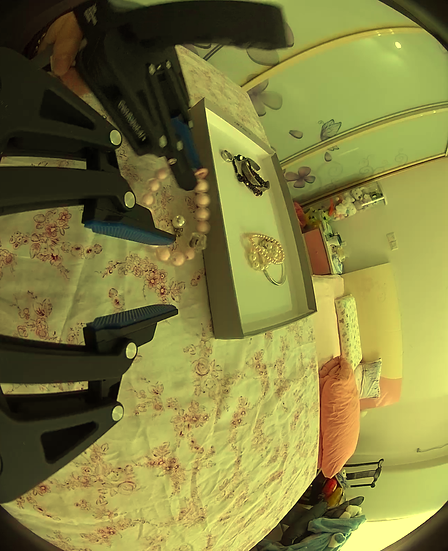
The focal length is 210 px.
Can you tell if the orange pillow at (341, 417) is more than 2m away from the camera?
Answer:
No.
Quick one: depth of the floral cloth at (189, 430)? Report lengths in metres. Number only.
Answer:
0.148
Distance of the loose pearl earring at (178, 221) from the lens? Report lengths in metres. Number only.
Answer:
0.187
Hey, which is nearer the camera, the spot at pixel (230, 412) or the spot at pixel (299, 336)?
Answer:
spot at pixel (230, 412)
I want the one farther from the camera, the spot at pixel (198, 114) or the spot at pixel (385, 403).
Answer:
spot at pixel (385, 403)
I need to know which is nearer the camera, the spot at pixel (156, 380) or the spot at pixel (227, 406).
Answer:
spot at pixel (156, 380)
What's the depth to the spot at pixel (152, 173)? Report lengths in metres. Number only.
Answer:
0.185
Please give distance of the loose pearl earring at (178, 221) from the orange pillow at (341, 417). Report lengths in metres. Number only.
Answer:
1.190
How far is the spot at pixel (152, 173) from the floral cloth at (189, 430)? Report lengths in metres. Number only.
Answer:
0.242
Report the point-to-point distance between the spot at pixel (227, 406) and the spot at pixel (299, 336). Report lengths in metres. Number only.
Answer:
0.195
